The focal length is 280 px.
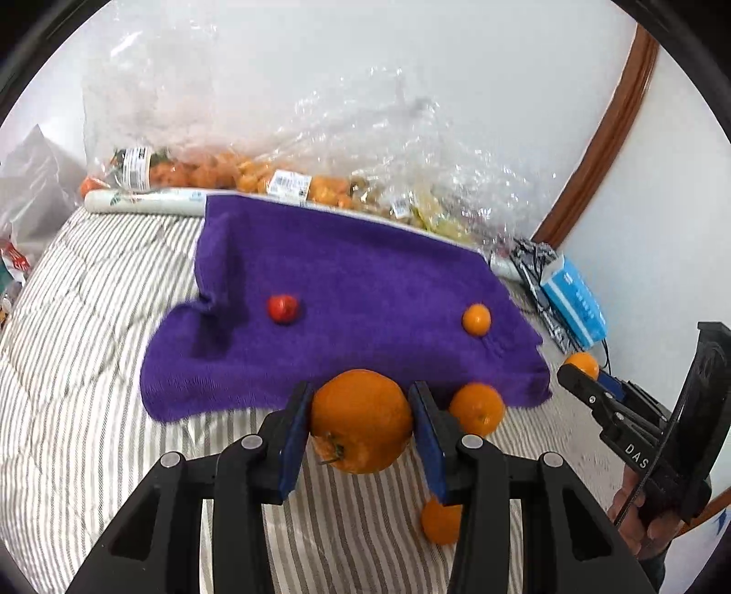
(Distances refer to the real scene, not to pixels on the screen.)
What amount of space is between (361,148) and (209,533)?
0.448m

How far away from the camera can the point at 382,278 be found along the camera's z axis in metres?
0.304

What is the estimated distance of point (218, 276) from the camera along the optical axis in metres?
0.189

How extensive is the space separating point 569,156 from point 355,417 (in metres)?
0.752

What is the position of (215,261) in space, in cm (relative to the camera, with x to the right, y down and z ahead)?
(-11.4, -4.4, 19.7)

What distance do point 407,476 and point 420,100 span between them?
49.9cm

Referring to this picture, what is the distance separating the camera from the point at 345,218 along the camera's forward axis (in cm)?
30.4

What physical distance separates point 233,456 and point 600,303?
0.738 meters

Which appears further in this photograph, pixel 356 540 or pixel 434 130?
pixel 434 130

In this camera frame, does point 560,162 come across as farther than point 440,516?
Yes

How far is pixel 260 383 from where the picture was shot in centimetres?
15.5

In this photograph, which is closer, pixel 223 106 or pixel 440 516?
pixel 440 516

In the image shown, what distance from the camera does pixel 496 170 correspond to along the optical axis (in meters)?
0.353

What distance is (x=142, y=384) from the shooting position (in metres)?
0.130

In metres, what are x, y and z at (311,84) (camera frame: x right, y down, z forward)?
(-0.063, -0.304, 0.269)

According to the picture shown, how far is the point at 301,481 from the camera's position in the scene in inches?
5.97

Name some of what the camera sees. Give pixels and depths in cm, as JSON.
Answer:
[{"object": "purple towel", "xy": [347, 293], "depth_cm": 27.1}, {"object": "small orange", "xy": [476, 319], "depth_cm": 28.2}, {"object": "small red fruit", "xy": [283, 309], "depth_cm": 20.7}, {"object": "white roll", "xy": [146, 201], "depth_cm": 23.6}]

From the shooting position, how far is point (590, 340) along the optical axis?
375 millimetres
